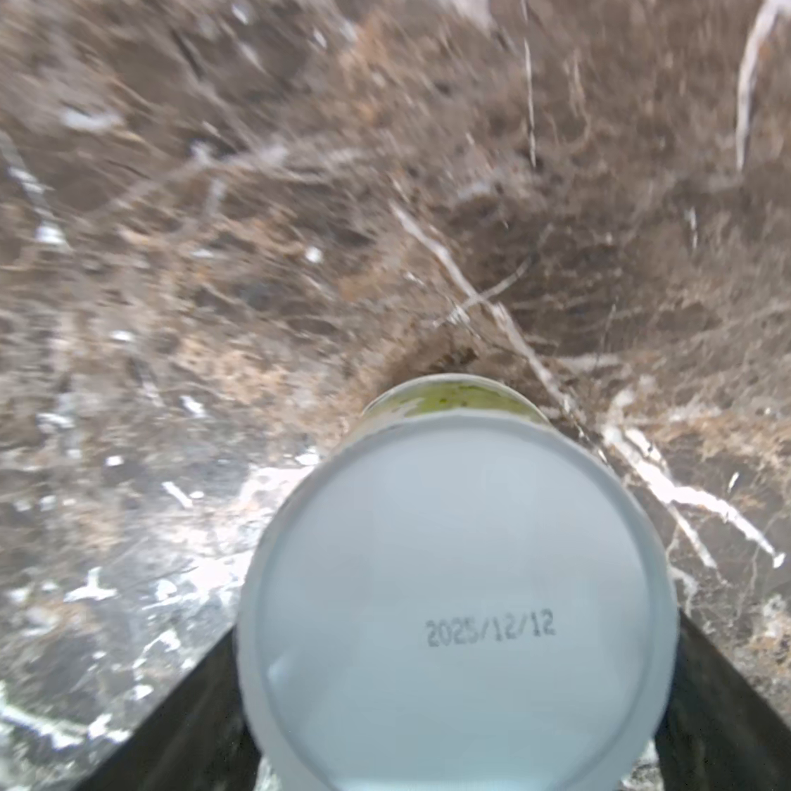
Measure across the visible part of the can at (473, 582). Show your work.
True span ≈ 6.5 cm
Opposite edges: (245, 582), (670, 582)
Span in the image = 670 − 245 = 425 px
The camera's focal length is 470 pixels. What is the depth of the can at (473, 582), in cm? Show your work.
Depth = focal length × true span / span in the image = 470 × 6.5 / 425 = 7.2 cm
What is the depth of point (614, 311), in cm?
14.9
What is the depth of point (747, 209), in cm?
14.8
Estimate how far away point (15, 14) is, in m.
0.126
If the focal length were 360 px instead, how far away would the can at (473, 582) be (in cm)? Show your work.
Depth = focal length × true span / span in the image = 360 × 6.5 / 425 = 5.5 cm
